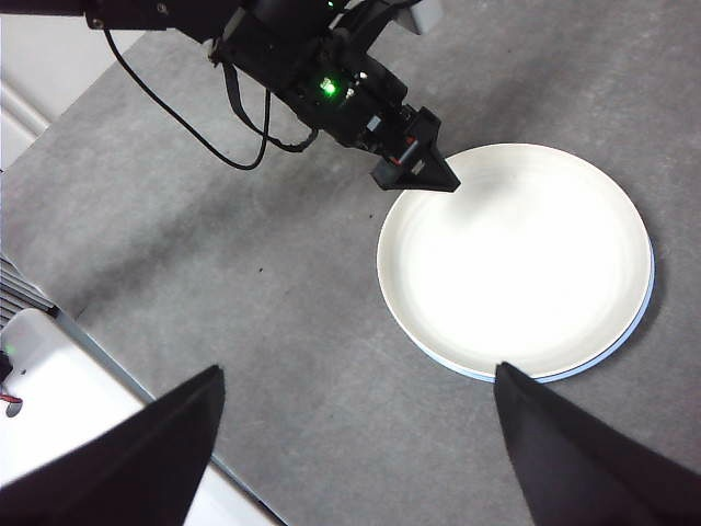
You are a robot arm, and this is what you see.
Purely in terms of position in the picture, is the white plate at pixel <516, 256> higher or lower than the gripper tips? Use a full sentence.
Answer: The white plate at pixel <516, 256> is higher in the picture.
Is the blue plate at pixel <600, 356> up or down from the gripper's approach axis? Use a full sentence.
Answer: To aim directly at the blue plate at pixel <600, 356>, the end effector must shift, in its own frame, down.
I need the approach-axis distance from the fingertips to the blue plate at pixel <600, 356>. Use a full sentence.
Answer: The forward offset of the blue plate at pixel <600, 356> from the gripper's fingertips along the tool axis is 0.192 metres.
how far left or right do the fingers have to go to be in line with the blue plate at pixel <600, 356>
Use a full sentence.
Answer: Measured sideways from the fingers, the position of the blue plate at pixel <600, 356> is 0.167 metres right.
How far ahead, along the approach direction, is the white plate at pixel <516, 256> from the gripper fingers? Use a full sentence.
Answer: In the pointing direction, the distance still to close between the jaws and the white plate at pixel <516, 256> is 0.281 metres.
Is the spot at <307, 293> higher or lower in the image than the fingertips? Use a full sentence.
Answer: In the image, the spot at <307, 293> appears higher than the fingertips.
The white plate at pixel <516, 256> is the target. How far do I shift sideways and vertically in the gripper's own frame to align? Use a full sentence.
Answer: Aligning the claw with the white plate at pixel <516, 256> in the gripper frame takes 0.131 metres right and 0.074 metres down.
